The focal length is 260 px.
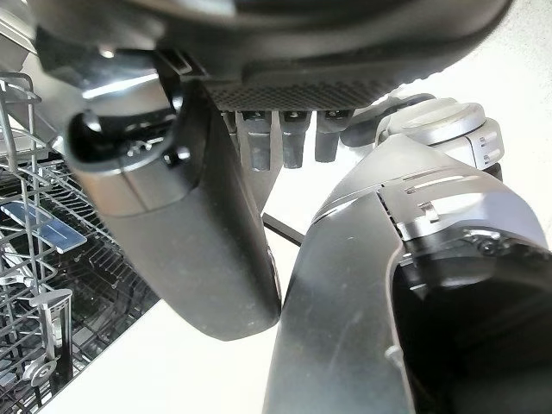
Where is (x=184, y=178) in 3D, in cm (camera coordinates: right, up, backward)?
(-1.6, 0.7, -4.6)

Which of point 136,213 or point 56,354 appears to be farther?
point 56,354

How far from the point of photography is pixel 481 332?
77mm

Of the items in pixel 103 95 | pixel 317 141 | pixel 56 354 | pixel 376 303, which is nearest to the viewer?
pixel 103 95

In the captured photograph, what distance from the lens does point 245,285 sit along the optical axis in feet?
0.227

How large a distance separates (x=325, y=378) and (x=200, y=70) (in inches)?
3.20

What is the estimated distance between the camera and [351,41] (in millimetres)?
47

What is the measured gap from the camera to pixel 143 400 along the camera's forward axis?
34.3 centimetres

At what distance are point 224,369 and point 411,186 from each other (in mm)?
426

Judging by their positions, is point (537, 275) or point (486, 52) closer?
point (537, 275)

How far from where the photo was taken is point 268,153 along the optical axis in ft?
0.539

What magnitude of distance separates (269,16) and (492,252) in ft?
0.330

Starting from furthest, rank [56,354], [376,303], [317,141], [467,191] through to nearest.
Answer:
[56,354]
[317,141]
[467,191]
[376,303]

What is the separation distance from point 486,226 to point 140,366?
0.448m

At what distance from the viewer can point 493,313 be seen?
80mm

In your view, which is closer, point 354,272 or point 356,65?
point 356,65

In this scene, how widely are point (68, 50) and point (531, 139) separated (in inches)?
29.73

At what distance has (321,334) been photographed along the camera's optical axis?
8.1 cm

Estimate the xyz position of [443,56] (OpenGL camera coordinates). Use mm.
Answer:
(34, 32, -53)

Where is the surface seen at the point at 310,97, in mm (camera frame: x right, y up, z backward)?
(10, 35, -77)

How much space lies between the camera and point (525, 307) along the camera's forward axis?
0.246ft

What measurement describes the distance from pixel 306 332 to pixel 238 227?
0.159 ft

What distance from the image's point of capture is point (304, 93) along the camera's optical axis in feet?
0.241
